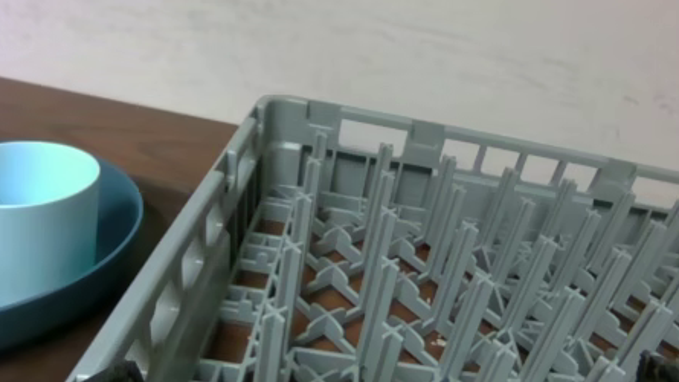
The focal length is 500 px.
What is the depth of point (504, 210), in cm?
45.0
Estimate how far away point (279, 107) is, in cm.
42.0
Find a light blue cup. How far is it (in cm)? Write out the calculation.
Position in the image: (14, 187)
Opposite edges: (0, 144), (66, 283)
Size in pixels = √((66 - 0)² + (283 - 144)²) = 154 px
Real size ≈ 8.9 cm
Depth = focal length · real size / size in pixels = 500 · 8.9 / 154 = 28.9 cm
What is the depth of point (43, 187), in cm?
29.7
